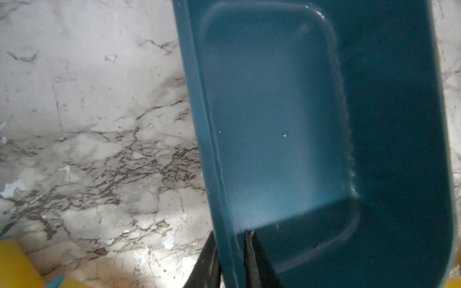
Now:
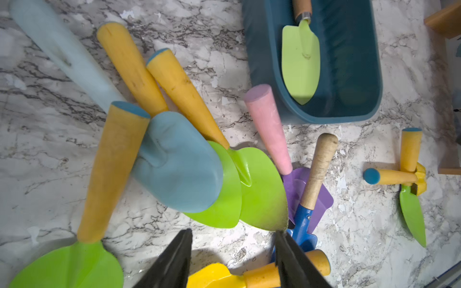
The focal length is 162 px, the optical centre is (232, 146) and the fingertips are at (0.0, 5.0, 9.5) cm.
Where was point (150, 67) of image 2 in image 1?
out of view
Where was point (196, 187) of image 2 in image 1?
out of view
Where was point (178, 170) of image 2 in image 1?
out of view
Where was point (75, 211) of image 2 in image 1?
out of view
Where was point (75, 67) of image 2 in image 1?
out of view
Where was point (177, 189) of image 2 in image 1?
out of view
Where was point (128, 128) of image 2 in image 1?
out of view
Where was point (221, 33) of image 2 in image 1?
[175, 158]
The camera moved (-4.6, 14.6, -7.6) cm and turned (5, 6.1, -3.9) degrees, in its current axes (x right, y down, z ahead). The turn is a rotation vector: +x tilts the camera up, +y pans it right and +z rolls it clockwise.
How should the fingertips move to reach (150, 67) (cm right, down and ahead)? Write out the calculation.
Match in image 1: out of view, so can't triangulate
Depth ≈ 13.3 cm
Right of the camera ≈ -6.7 cm
Down from the camera ≈ -6.2 cm
Offset = (right, down, depth) - fingertips = (-6.7, -6.2, 13.3) - (0.0, 5.0, 9.5) = (-6.7, -11.2, 3.8) cm
Would the fingertips close on that exact spot? no
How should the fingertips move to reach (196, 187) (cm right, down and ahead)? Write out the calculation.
Match in image 1: out of view, so can't triangulate
Depth ≈ 14.4 cm
Right of the camera ≈ -3.2 cm
Down from the camera ≈ 3.4 cm
Offset = (right, down, depth) - fingertips = (-3.2, 3.4, 14.4) - (0.0, 5.0, 9.5) = (-3.2, -1.6, 4.9) cm
Would the fingertips close on that exact spot? no
